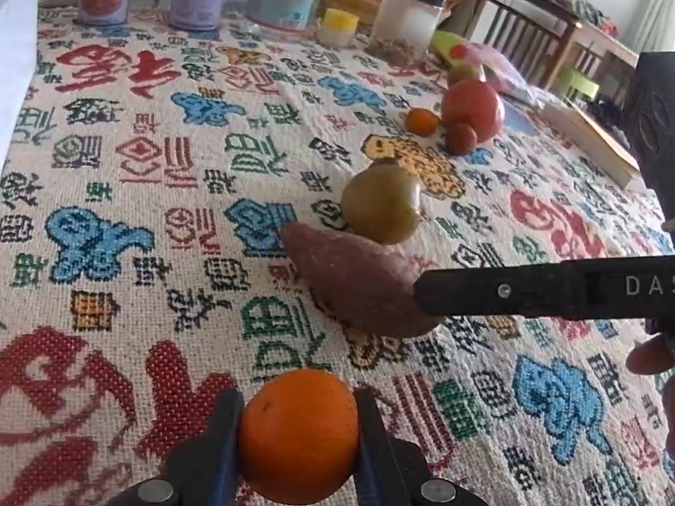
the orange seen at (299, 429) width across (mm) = 27
